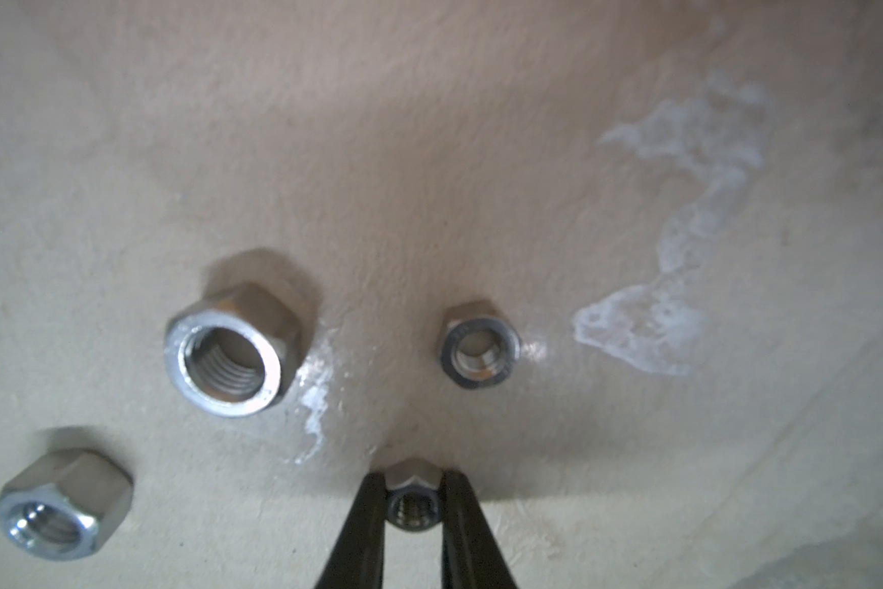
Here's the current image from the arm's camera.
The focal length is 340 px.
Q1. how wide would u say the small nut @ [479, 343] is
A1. 1.8 cm

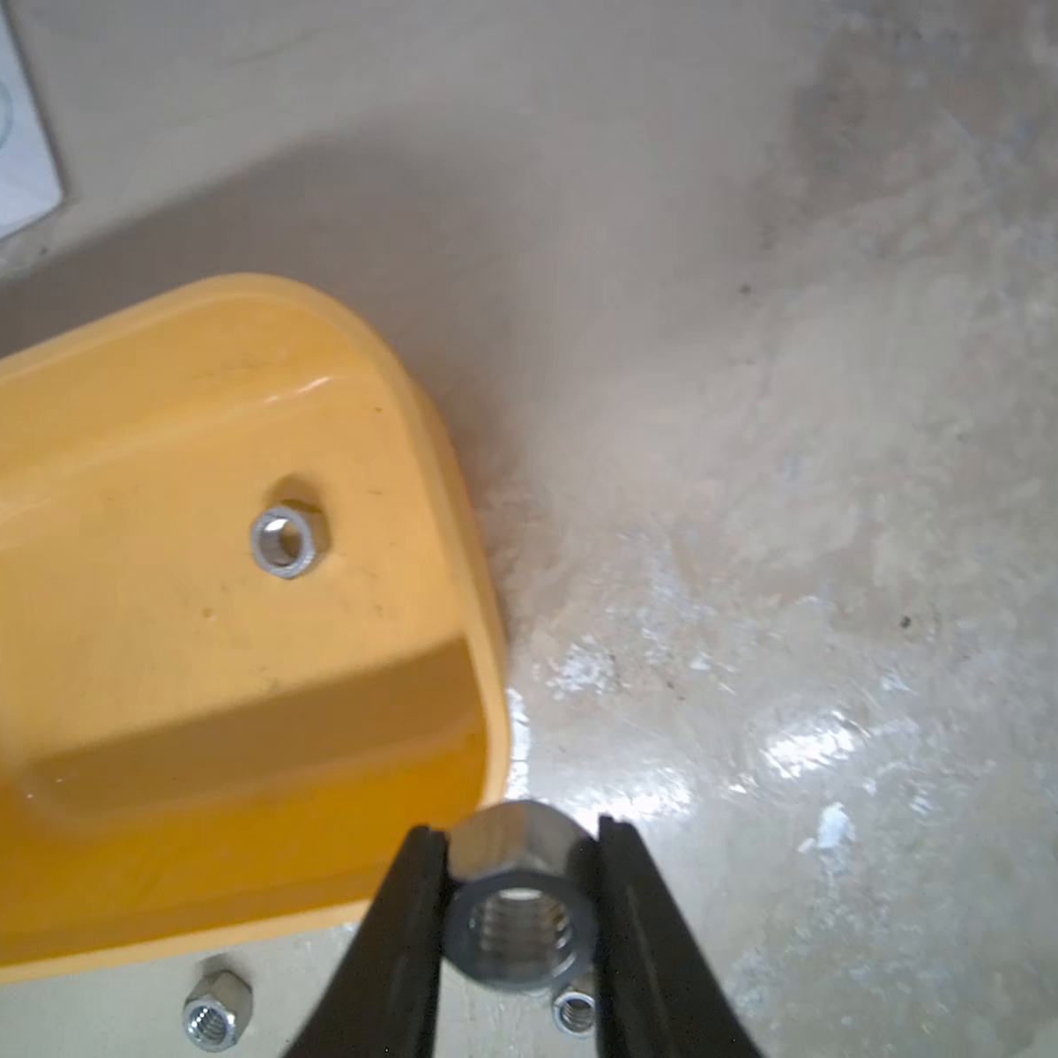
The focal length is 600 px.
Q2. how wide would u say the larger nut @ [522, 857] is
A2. 1.9 cm

